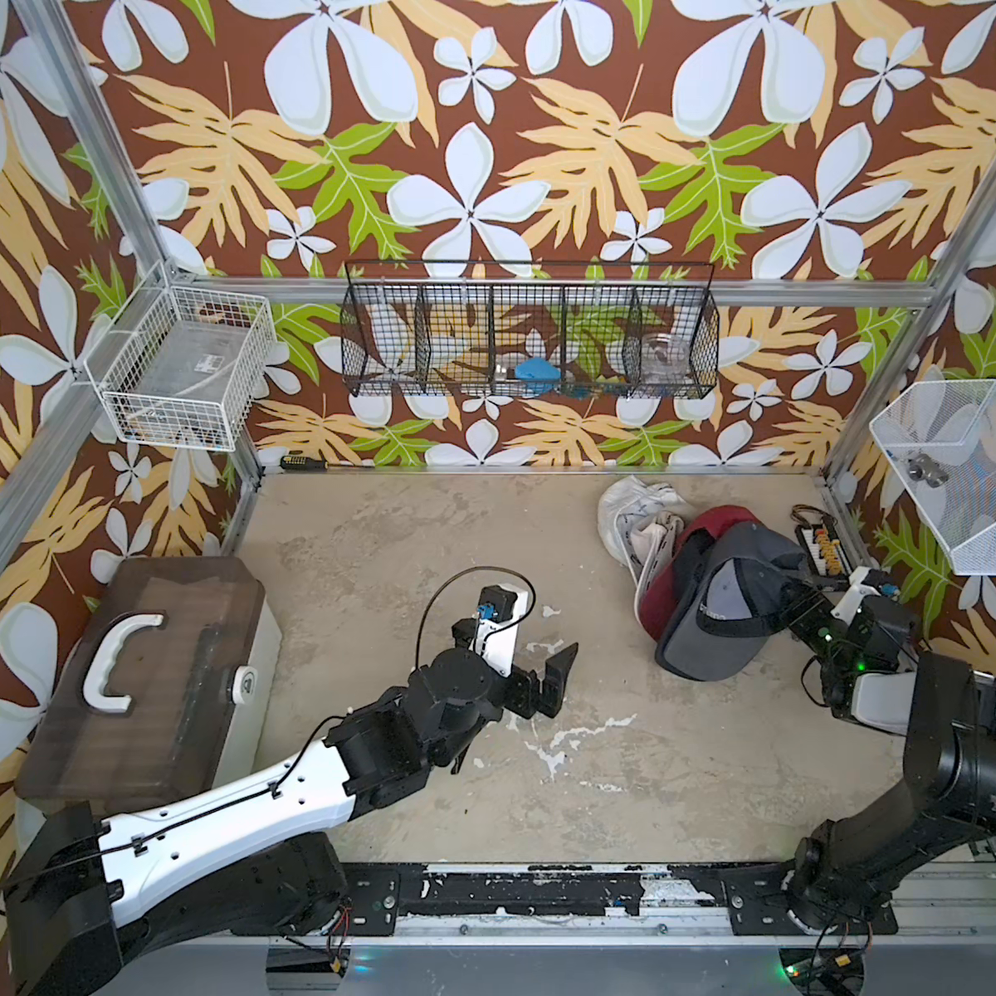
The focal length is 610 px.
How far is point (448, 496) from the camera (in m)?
1.201
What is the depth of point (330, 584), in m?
1.059
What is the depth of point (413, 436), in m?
1.215
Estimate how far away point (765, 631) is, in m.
0.932
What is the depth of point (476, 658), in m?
0.562
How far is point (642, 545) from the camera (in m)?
1.010
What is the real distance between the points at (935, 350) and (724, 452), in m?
0.388
